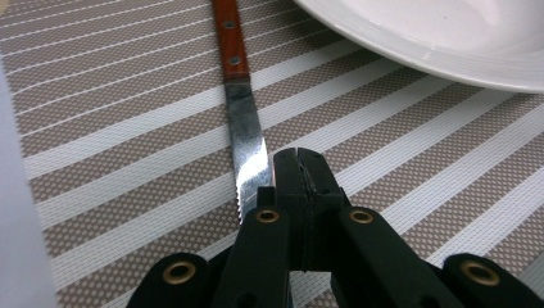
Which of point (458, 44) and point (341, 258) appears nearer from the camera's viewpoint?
point (341, 258)

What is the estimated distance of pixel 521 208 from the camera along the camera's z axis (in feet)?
0.381

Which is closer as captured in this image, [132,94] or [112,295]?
[112,295]

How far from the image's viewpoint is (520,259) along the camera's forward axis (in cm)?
10.5

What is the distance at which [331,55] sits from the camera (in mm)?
154

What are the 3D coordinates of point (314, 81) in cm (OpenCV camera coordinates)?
(2.3, -3.7, 14.3)

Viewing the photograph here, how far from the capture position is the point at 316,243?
0.248 feet

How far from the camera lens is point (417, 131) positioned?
132mm

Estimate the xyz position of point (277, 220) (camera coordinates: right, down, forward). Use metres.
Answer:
(0.002, 0.016, 0.068)

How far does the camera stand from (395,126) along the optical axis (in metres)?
0.133

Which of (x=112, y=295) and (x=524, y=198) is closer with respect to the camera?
(x=112, y=295)

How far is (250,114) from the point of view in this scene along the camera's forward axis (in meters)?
0.126

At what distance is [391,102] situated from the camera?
0.141m

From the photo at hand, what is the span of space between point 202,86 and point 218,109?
0.055ft

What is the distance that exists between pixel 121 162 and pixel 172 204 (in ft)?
0.096

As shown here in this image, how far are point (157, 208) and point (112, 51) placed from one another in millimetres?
91

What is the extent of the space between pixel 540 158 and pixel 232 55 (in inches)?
6.13
